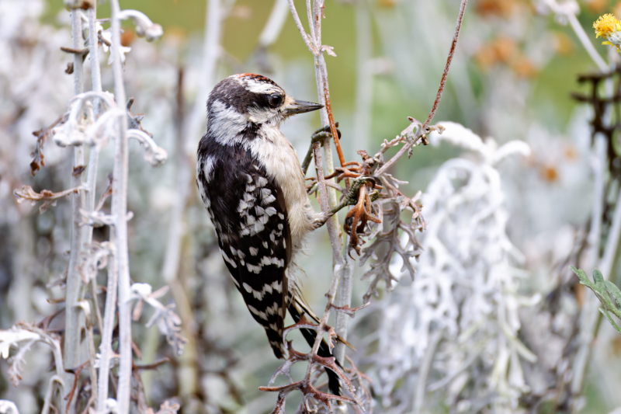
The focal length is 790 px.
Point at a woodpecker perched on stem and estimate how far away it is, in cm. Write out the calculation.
Position in the image: (257, 196)
Opposite edges: (238, 75), (282, 357)
Apparent size = sqrt((282 - 238)^2 + (357 - 75)^2) = 285 px
Physical size: about 12.3 cm
Distance from the camera = focal length * physical size / apparent size = 790 * 12.3 / 285 = 34.1 cm
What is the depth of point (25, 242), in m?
0.404
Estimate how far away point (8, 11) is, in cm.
45.4
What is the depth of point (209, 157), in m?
0.350
